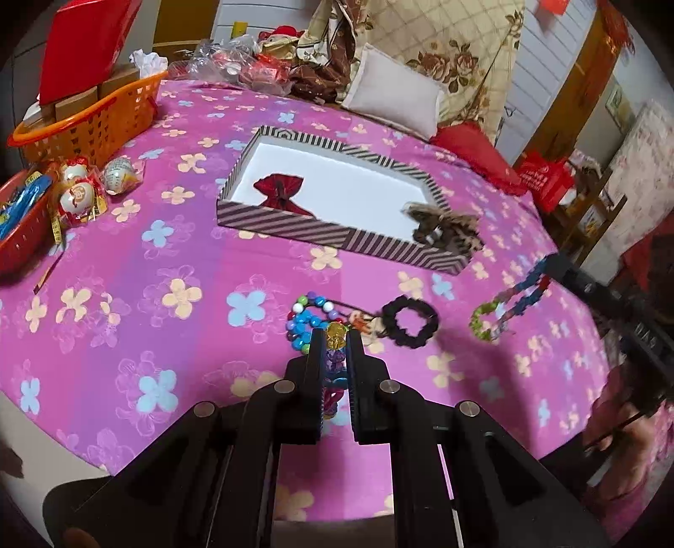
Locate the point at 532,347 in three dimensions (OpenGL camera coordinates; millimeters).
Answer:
(316, -114, -313)

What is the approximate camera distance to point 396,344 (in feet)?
0.81

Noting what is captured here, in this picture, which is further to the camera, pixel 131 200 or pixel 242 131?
pixel 242 131

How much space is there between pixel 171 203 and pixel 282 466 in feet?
0.99

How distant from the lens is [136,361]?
0.16 meters

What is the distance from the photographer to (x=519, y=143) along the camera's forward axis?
1072 mm

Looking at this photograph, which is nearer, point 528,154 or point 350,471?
point 350,471

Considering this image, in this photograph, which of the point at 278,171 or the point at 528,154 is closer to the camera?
the point at 278,171

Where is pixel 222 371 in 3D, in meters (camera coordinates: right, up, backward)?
(-0.087, -0.075, -0.182)

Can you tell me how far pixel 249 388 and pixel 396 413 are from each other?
0.487ft

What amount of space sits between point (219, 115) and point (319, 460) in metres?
0.60

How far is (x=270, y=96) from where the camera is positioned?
0.62m

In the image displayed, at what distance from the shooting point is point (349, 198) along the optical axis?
1.220 feet

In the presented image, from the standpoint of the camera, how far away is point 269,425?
6.1 centimetres

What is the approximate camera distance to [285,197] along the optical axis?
0.30 m

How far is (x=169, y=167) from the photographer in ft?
0.99

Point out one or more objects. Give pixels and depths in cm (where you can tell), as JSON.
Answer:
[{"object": "red bowl", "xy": [21, 235]}, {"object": "brown leopard bow", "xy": [446, 229], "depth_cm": 34.4}, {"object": "striped tray", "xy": [337, 237], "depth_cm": 28.5}, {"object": "red bow", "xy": [277, 189], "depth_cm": 30.4}, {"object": "orange basket", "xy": [88, 122]}, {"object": "black scrunchie", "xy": [410, 326], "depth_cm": 26.6}]

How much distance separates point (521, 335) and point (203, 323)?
425 millimetres
